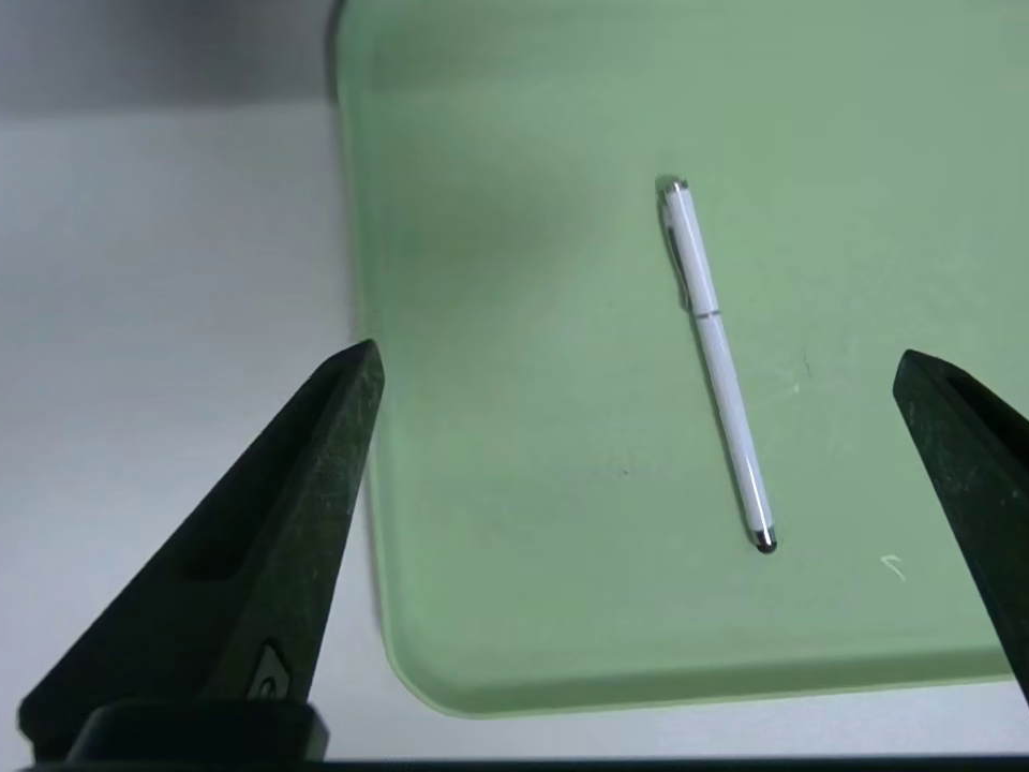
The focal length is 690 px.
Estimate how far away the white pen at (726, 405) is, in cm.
24.8
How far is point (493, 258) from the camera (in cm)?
24.4
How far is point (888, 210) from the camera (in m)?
0.249
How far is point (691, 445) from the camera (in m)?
0.256
